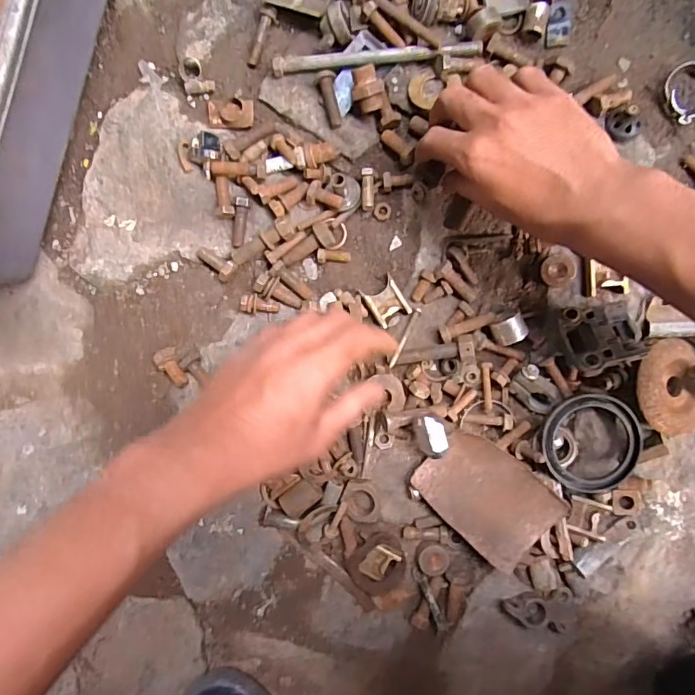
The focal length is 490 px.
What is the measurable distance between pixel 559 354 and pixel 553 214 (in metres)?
0.138

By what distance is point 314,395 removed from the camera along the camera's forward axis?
10.19 inches

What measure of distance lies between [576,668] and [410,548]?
6.46 inches

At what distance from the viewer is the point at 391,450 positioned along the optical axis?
15.75 inches

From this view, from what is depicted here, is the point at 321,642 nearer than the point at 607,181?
No

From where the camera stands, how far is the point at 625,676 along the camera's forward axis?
397mm

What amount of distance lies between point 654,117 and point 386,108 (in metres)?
0.200

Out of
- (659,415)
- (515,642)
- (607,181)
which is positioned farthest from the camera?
(515,642)

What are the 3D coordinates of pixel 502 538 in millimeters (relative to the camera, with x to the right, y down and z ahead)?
(119, 146, 378)

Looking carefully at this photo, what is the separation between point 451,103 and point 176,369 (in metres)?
0.281

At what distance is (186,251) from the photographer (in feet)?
1.301

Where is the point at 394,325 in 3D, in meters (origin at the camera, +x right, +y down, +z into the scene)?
(0.037, -0.018, 0.394)

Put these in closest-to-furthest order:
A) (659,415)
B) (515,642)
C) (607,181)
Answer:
(607,181) → (659,415) → (515,642)

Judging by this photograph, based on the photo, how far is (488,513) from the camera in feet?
1.248

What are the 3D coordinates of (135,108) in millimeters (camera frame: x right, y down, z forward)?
(-168, -189, 391)

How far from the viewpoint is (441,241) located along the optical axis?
1.271 ft

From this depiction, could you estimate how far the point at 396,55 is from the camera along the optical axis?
0.366 meters

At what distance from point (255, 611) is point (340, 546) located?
0.096 metres

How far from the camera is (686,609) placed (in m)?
0.390

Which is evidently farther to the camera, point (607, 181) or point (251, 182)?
point (251, 182)

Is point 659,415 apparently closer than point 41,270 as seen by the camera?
Yes

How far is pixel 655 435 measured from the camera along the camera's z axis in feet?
1.218

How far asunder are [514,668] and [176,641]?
284 millimetres
